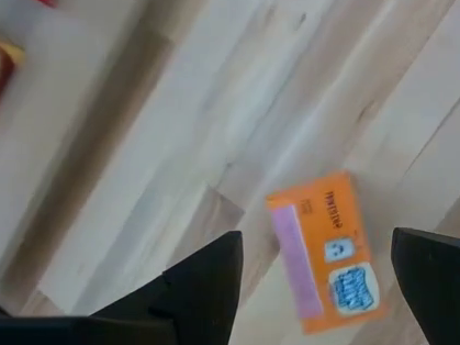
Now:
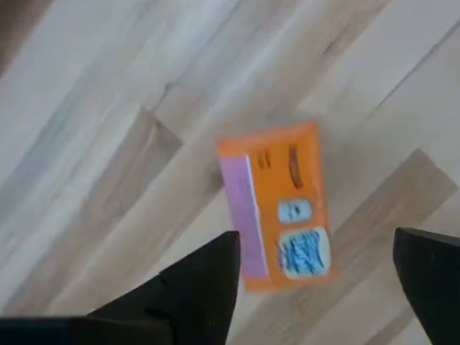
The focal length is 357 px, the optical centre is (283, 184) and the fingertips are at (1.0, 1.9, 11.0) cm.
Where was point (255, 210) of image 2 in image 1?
[304, 253]
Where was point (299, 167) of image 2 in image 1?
[337, 209]
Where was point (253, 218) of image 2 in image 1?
[304, 260]
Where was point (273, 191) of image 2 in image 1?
[318, 234]
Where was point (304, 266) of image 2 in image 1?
[355, 300]
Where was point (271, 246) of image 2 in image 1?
[323, 285]
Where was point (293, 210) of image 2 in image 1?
[337, 249]
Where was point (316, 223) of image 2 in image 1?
[361, 259]
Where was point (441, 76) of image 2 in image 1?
out of view
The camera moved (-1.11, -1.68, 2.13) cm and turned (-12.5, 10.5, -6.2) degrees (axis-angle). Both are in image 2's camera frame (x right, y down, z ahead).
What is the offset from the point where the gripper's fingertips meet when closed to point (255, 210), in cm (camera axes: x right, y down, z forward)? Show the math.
Match in image 1: (304, 253)
Lens distortion: small
Without the rotation = (304, 253) rotated by (12.5, -10.5, 6.2) degrees = (235, 173)
Shift in y = 173 - 210 = -37 px
Pixels from centre = 173 - 184 = -11 px
Depth = (focal length × move down - pixels from centre × move ahead) / shift = (357 × (-1.68) - (-11) × 2.13) / (-37) = (-599.76 - (-23.43)) / (-37) = -576.33 / (-37) = 15.6 cm
Right of the camera = (x - centre x) × depth / focal length = (255 - 283) × 15.6 / 357 = -1.2 cm
Down from the camera = (y - centre y) × depth / focal length = (210 - 184) × 15.6 / 357 = 1.1 cm
Offset = (right, down, depth) - fingertips = (-1.2, 1.1, 15.6) - (1.0, 1.9, 11.0) = (-2.2, -0.8, 4.6) cm
If I closed now, would that point be between the fingertips? no
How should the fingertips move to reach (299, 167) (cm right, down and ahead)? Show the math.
Match in image 1: (337, 209)
Lens distortion: small
Without the rotation = (337, 209) rotated by (12.5, -10.5, 6.2) degrees = (272, 133)
Shift in y = 133 - 167 = -34 px
Pixels from centre = 133 - 184 = -51 px
Depth = (focal length × move down - pixels from centre × move ahead) / shift = (357 × (-1.68) - (-51) × 2.13) / (-34) = (-599.76 - (-108.63)) / (-34) = -491.13 / (-34) = 14.4 cm
Right of the camera = (x - centre x) × depth / focal length = (299 - 283) × 14.4 / 357 = 0.6 cm
Down from the camera = (y - centre y) × depth / focal length = (167 - 184) × 14.4 / 357 = -0.7 cm
Offset = (right, down, depth) - fingertips = (0.6, -0.7, 14.4) - (1.0, 1.9, 11.0) = (-0.4, -2.6, 3.4) cm
If I closed now, would that point be between the fingertips? no
